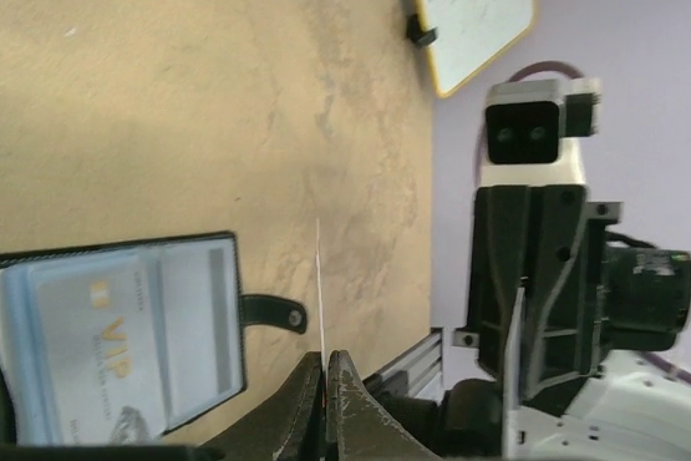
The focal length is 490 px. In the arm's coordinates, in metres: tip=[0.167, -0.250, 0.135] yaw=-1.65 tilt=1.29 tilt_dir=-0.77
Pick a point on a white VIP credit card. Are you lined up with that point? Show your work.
White VIP credit card: pixel (94, 313)
Going straight down, the gripper lands at: (73, 341)
Error right in the image ≈ 0.008 m
Error up in the image ≈ 0.011 m
Image right, in the arm's axes = (cos(yaw), sin(yaw)) = (cos(-1.65), sin(-1.65)) = (-0.079, -0.997)
Image up, in the arm's axes = (-sin(yaw), cos(yaw)) = (0.997, -0.079)
Move = error right * image right + error up * image up = 0.008 * (-0.079, -0.997) + 0.011 * (0.997, -0.079) = (0.010, -0.009) m
New position = tip + move = (0.167, -0.250) + (0.010, -0.009) = (0.177, -0.259) m
Length of the move = sqrt(0.010^2 + (-0.009)^2) = 0.013 m
Lined up (within 0.02 m)? 0.013 < 0.02, so yes
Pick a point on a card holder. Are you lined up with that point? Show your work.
Card holder: pixel (179, 263)
Going straight down, the gripper lands at: (73, 341)
Error right in the image ≈ 0.062 m
Error up in the image ≈ 0.034 m
Image right, in the arm's axes = (cos(yaw), sin(yaw)) = (cos(-1.65), sin(-1.65)) = (-0.079, -0.997)
Image up, in the arm's axes = (-sin(yaw), cos(yaw)) = (0.997, -0.079)
Move = error right * image right + error up * image up = 0.062 * (-0.079, -0.997) + 0.034 * (0.997, -0.079) = (0.029, -0.065) m
New position = tip + move = (0.167, -0.250) + (0.029, -0.065) = (0.196, -0.315) m
Length of the move = sqrt(0.029^2 + (-0.065)^2) = 0.071 m
Lined up (within 0.02 m)? 0.071 >= 0.02, so no
